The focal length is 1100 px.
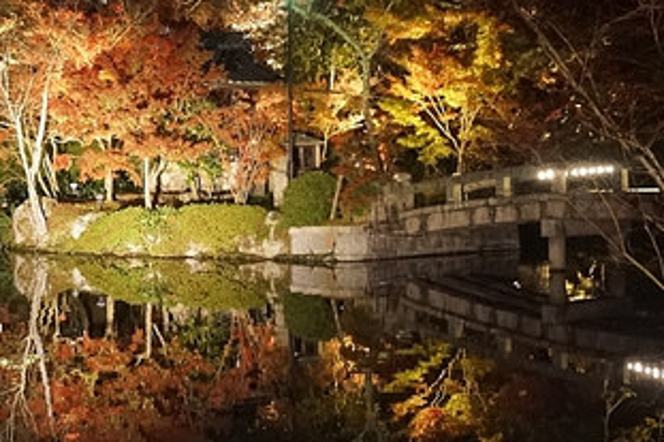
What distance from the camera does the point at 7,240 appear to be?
30244 millimetres

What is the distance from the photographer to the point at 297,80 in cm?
2678

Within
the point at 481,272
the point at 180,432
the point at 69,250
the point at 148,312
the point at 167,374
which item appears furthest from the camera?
the point at 69,250

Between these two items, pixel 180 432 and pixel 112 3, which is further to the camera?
pixel 112 3

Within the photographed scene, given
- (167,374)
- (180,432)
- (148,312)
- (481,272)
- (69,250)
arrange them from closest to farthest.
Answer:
1. (180,432)
2. (167,374)
3. (148,312)
4. (481,272)
5. (69,250)

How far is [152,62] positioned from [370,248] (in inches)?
276

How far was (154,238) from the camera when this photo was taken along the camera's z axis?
2530cm

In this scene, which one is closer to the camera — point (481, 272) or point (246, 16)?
point (481, 272)

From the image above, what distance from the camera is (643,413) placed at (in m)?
11.1

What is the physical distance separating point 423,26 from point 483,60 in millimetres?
1353

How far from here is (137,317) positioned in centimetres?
1764

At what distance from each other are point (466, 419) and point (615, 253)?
3.14m

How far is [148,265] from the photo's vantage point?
2413 cm

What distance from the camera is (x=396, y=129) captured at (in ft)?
81.1

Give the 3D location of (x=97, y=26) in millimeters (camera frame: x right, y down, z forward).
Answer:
(-5423, -4488, 25034)

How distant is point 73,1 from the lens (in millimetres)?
25470

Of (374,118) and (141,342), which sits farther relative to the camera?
(374,118)

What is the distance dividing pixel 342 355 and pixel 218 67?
46.5ft

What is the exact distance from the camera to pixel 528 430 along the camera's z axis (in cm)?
1068

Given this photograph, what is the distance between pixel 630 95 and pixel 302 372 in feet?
16.8

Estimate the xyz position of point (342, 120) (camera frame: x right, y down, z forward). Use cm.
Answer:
(24, -232, 2549)

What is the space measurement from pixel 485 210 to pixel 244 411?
34.5ft

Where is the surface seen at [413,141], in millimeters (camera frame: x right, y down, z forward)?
(1740, -1709, 23886)
